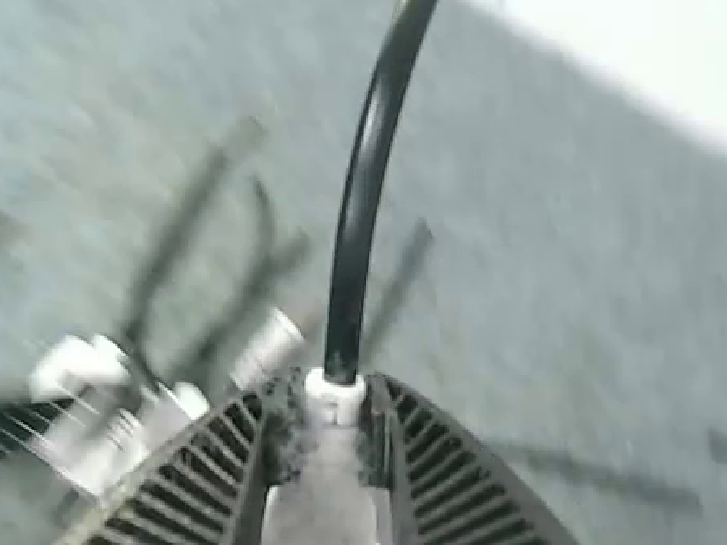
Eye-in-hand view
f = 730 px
### If you stretched a string from the surface at (13, 408) straight to the surface at (467, 57), how long would it be? Answer in centimetres. Answer in JSON.
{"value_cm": 30.8}

### Not the pixel distance, the real one: how far is the surface at (261, 5) from the surface at (313, 223)? Answer in centimetres. Answer in JSON.
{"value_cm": 15.6}

### As seen in the photo, which lies farther from the camera: the surface at (13, 408) or the surface at (261, 5)? Answer in JSON.
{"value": "surface at (261, 5)"}

### Judging by depth only, is the surface at (467, 57) nearer to the viewer than the surface at (664, 332)? Answer in JSON.
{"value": false}

